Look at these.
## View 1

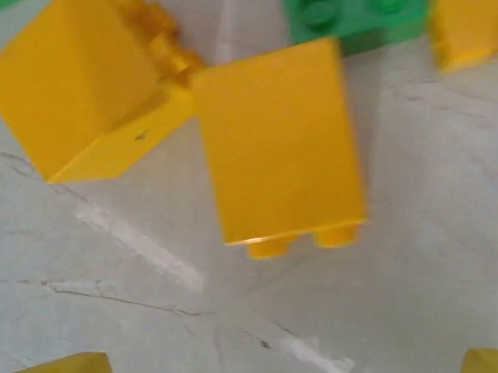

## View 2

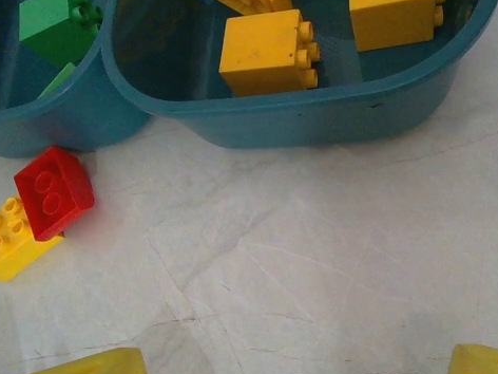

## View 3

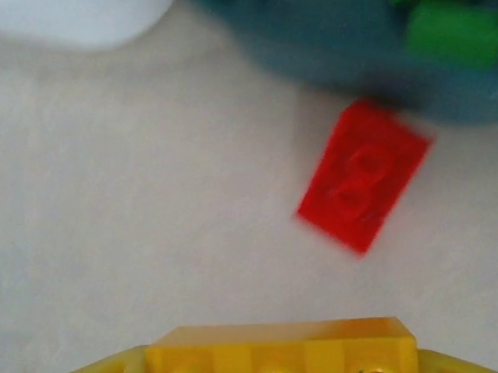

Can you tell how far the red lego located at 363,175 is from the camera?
163 mm

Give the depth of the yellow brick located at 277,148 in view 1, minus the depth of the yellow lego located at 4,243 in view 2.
-138 mm

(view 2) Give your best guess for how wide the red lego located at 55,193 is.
40 mm

